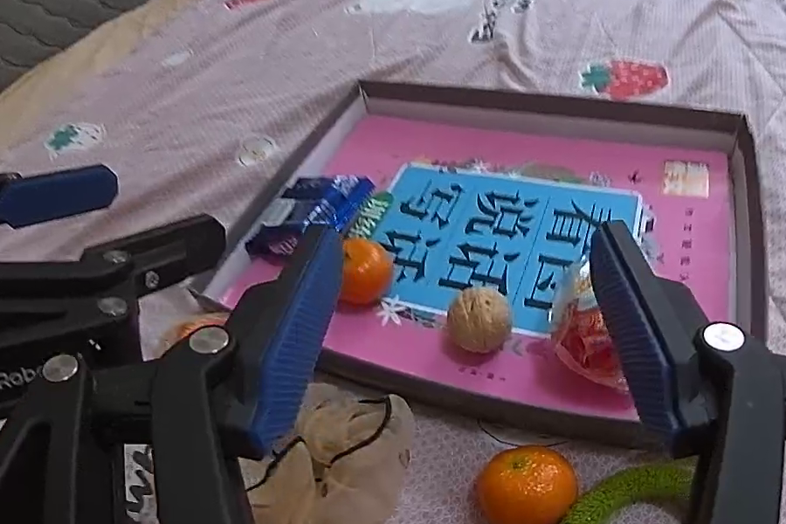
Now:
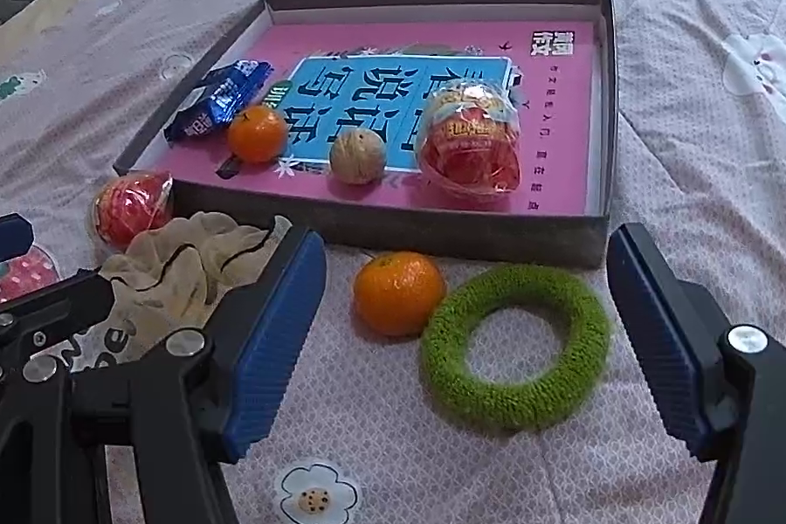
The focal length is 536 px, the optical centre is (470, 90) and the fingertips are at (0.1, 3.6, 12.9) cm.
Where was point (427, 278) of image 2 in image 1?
[562, 482]
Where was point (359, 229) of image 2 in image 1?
[480, 406]
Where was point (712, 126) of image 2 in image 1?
out of view
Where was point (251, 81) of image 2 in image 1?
[350, 201]
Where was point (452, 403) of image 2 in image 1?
out of view
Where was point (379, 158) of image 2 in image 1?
[505, 327]
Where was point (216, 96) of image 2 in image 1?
[310, 221]
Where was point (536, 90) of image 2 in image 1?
[671, 240]
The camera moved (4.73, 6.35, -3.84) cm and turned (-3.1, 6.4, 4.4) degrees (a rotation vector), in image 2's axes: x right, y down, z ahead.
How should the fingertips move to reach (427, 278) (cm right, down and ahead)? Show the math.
Same point in image 1: (562, 482)
Lens distortion: too large to triangulate
Depth ≈ 21.7 cm
Right of the camera ≈ -1.8 cm
Down from the camera ≈ 8.0 cm
Offset = (right, down, depth) - fingertips = (-1.8, 8.0, 21.7) - (0.1, 3.6, 12.9) = (-1.9, 4.4, 8.8) cm
Between the fingers? no
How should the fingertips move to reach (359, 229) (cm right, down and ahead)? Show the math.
Same point in image 1: (480, 406)
Lens distortion: too large to triangulate
Depth ≈ 25.3 cm
Right of the camera ≈ -5.5 cm
Down from the camera ≈ 6.8 cm
Offset = (right, down, depth) - fingertips = (-5.5, 6.8, 25.3) - (0.1, 3.6, 12.9) = (-5.6, 3.2, 12.4) cm
Between the fingers? no
